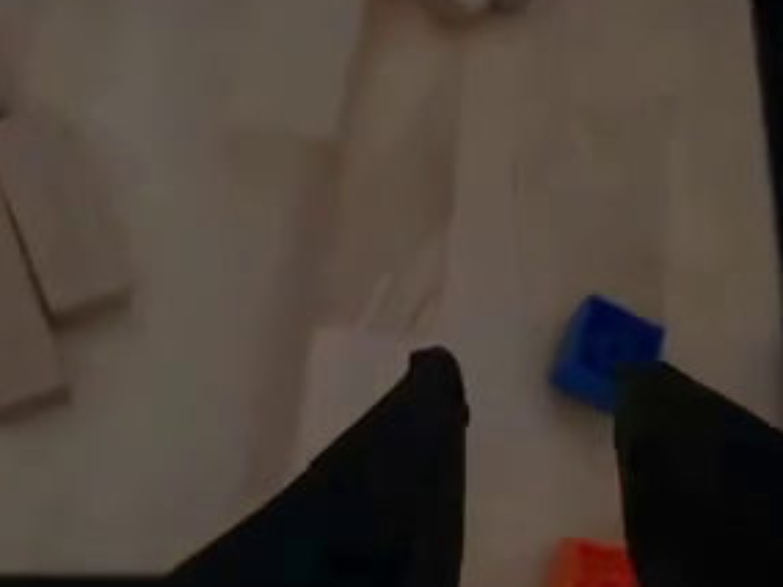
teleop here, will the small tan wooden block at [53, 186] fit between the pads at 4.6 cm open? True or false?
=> true
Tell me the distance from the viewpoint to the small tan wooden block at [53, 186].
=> Somewhere near 30.2 cm.
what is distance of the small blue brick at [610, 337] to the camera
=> 32.6 cm or so.
